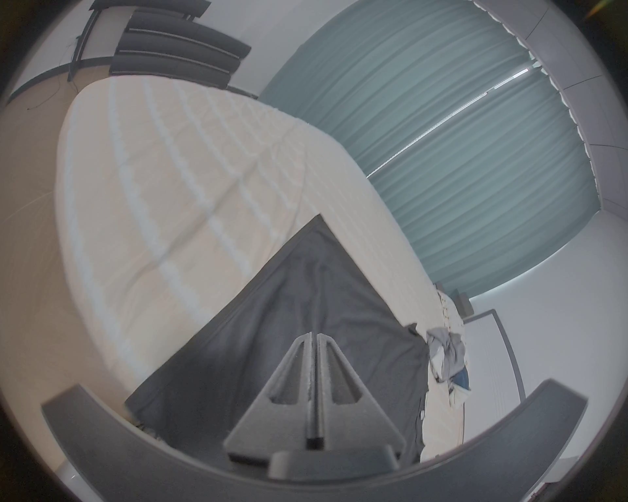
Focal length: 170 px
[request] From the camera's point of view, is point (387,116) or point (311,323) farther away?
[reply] point (387,116)
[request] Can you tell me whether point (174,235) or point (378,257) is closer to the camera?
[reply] point (174,235)
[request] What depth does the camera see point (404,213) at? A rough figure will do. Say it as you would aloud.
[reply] one hundred forty-five centimetres
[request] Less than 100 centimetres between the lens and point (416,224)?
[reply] nope
